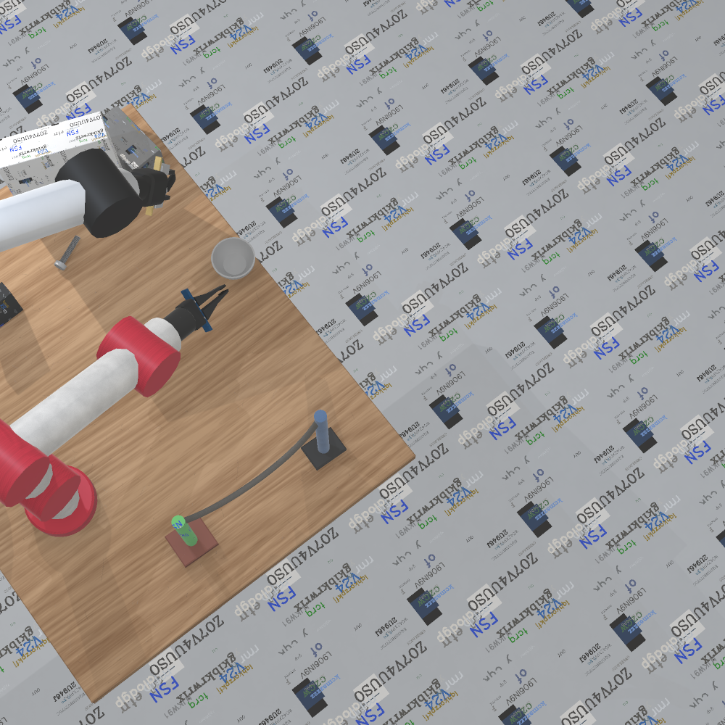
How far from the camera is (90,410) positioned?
2069mm

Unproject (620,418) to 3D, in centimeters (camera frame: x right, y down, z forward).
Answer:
(67.4, 14.7, 335.8)

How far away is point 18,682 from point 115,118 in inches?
57.65

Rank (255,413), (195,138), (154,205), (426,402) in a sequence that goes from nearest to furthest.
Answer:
(154,205) → (255,413) → (426,402) → (195,138)

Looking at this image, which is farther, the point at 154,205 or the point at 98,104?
the point at 98,104

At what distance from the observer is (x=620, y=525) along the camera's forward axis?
327.3cm

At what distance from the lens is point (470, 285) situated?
3.47 meters

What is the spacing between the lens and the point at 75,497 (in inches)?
89.77

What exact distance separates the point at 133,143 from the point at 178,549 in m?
0.79

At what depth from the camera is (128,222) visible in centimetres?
204.1

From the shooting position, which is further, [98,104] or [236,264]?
[98,104]

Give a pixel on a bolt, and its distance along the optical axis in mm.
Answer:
(67, 254), 2475 mm

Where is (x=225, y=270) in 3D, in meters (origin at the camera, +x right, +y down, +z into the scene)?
(-0.265, -0.178, 2.479)

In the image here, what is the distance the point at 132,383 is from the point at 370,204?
1.52m

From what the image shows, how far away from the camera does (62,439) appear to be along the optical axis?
6.661 feet

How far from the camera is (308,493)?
92.61 inches

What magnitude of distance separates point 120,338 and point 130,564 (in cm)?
43.2

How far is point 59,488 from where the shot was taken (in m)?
2.11
